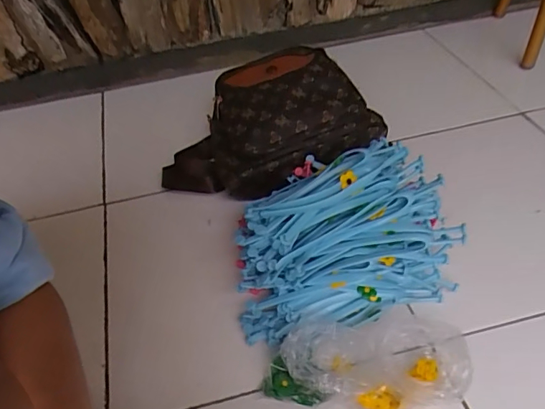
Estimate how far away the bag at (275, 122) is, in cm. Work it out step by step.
Endpoints: (162, 187), (358, 89)
True size ≈ 37.3 cm
Apparent size = sqrt((358 - 162)^2 + (187 - 89)^2) = 219 px
Focal length ≈ 460 px
Distance = focal length * true size / apparent size = 460 * 37.3 / 219 = 78.3 cm
